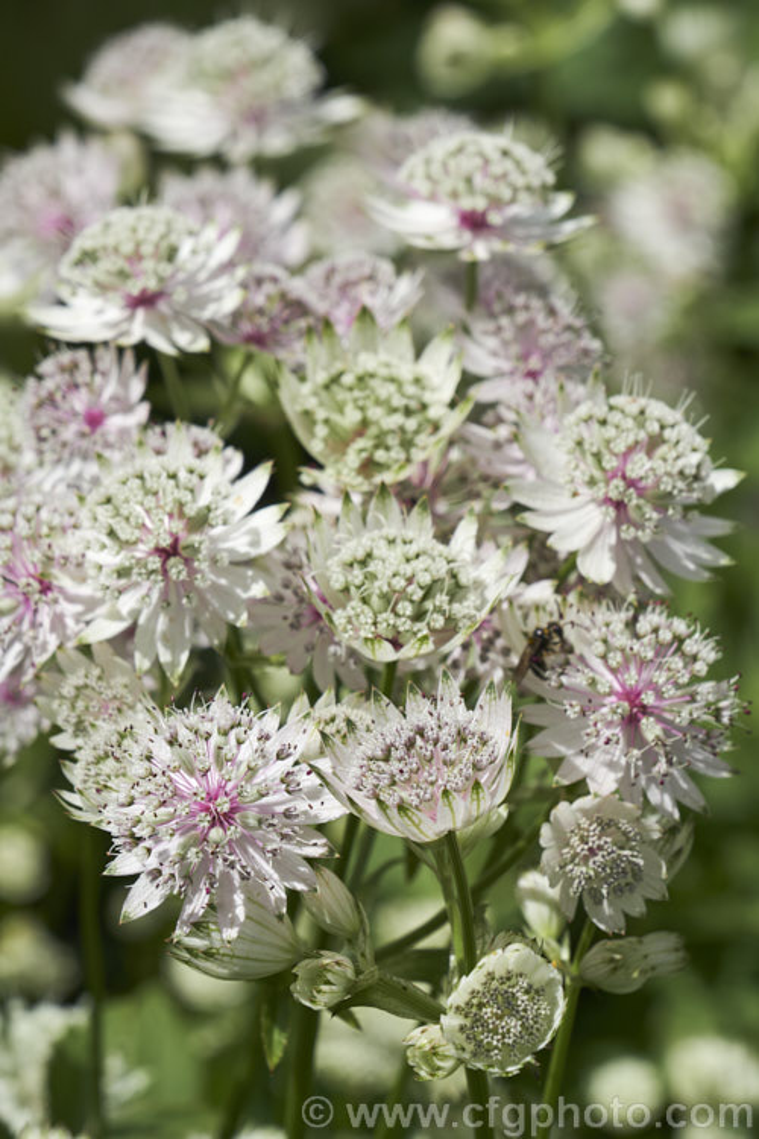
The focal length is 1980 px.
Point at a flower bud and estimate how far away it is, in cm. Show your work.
Location: (632, 962)
Edges: (580, 974), (683, 949)
Apparent span = sqrt((683 - 580)**2 + (974 - 949)**2) = 106 px
Real span ~ 1.3 cm
Distance from the camera = focal length * real span / apparent span = 1980 * 1.3 / 106 = 24.3 cm
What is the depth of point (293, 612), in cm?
25.9
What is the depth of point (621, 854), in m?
0.24
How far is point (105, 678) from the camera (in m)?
0.25
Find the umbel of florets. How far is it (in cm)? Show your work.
Location: (404, 579)
Edges: (311, 570), (509, 590)
Apparent span = sqrt((509 - 311)**2 + (590 - 570)**2) = 199 px
Real span ~ 2.5 cm
Distance from the camera = focal length * real span / apparent span = 1980 * 2.5 / 199 = 24.9 cm
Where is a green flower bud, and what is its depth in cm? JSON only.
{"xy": [334, 905], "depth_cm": 23.1}
